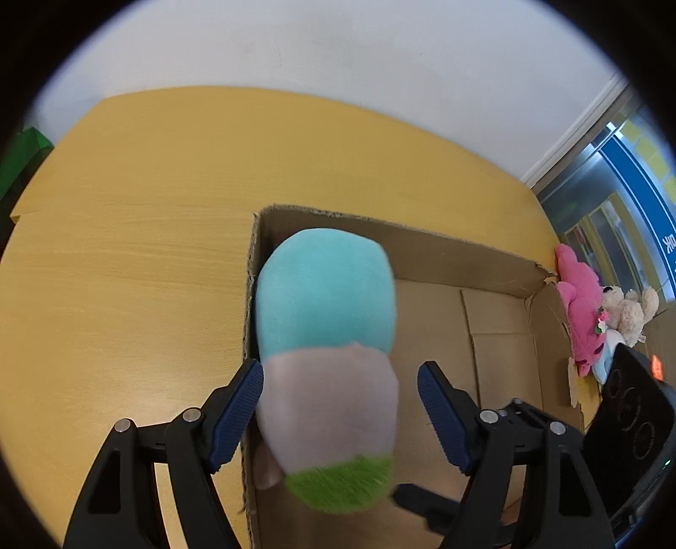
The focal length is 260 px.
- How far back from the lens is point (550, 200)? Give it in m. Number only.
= 0.674
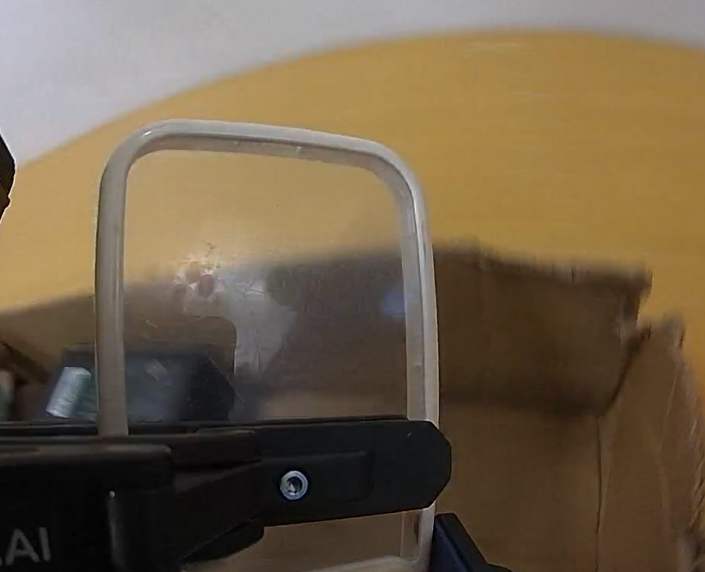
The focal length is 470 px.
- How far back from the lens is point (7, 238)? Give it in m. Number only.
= 0.561
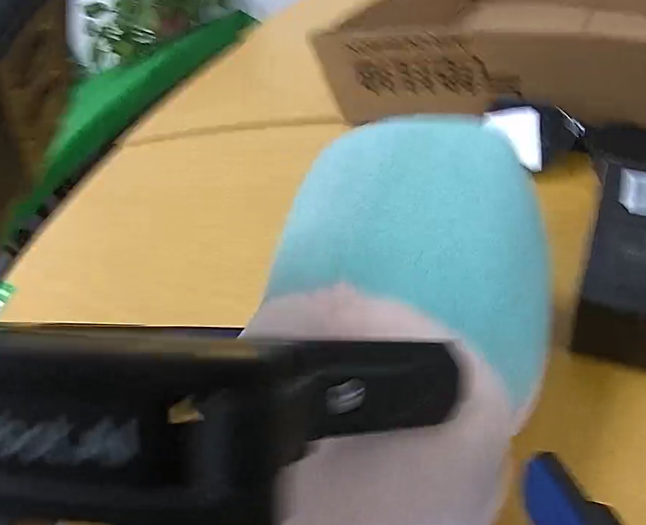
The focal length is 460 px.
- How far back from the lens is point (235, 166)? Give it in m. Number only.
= 0.456
